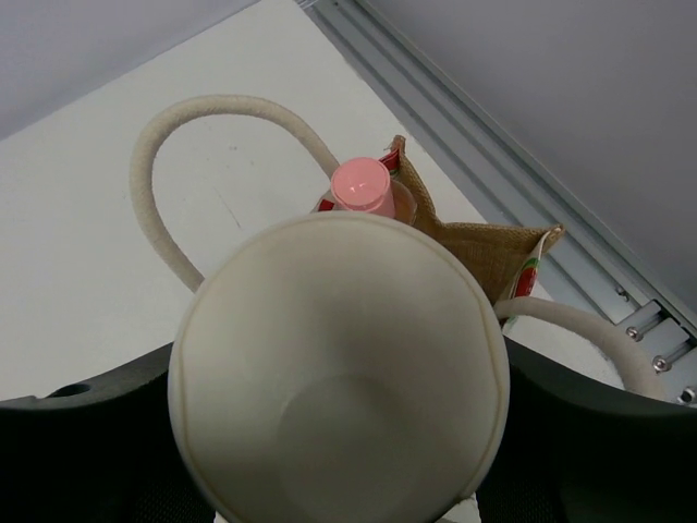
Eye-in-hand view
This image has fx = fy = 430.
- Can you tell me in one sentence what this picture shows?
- A large round off-white object sits between two black gripper jaws, in front of a woven tan bag with rope handles and a pink-topped item on a white surface.
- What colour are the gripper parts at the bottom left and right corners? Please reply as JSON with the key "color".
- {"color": "black"}
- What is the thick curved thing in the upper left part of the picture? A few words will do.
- A cream rope handle
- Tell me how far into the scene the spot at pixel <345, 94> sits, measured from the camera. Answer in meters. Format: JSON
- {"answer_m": 0.510}
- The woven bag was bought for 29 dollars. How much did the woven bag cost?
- The woven bag cost 29 dollars.
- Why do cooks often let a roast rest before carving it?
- Resting helps the meat hold on to its juices when it is cut.
